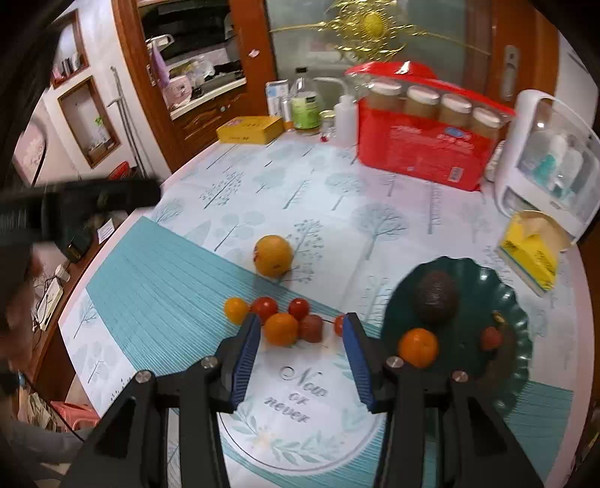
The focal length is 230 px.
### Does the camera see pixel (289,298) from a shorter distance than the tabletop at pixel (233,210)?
Yep.

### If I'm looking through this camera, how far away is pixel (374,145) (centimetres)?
38.3 centimetres.

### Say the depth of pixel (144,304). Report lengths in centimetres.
30.0 centimetres.

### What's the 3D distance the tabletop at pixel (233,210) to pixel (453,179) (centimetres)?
43.8 centimetres.

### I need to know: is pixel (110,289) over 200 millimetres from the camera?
Yep.

